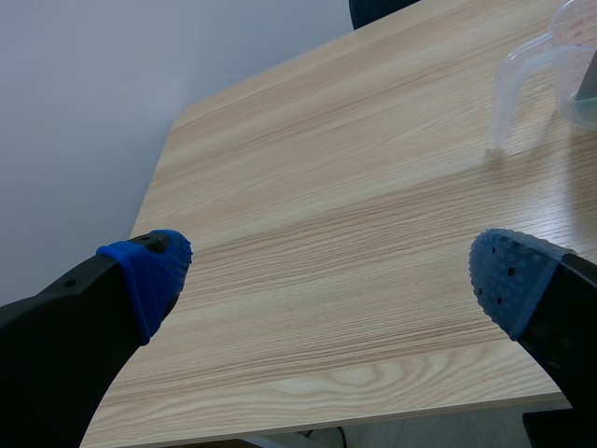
Question: the spot at pixel (109, 23) vs the spot at pixel (145, 174), which is further away
Answer in a sentence.
Answer: Of the pair the spot at pixel (109, 23) and the spot at pixel (145, 174), the one farther out is the spot at pixel (145, 174).

Question: the spot at pixel (379, 66) vs the spot at pixel (364, 302), which is further away
Answer in a sentence.
Answer: Of the pair the spot at pixel (379, 66) and the spot at pixel (364, 302), the one farther out is the spot at pixel (379, 66).

Question: the spot at pixel (158, 266) vs the spot at pixel (145, 133), which is further away
Answer in a sentence.
Answer: Of the pair the spot at pixel (158, 266) and the spot at pixel (145, 133), the one farther out is the spot at pixel (145, 133).

Question: From this vantage point, how far off is the spot at pixel (273, 273), in m? Answer in a sentence.
Answer: The spot at pixel (273, 273) sits 0.359 meters from the camera.

Question: The spot at pixel (109, 23) from the spot at pixel (145, 174), distance, in m? Answer in a sentence.
Answer: The Euclidean distance from the spot at pixel (109, 23) to the spot at pixel (145, 174) measures 0.251 meters.

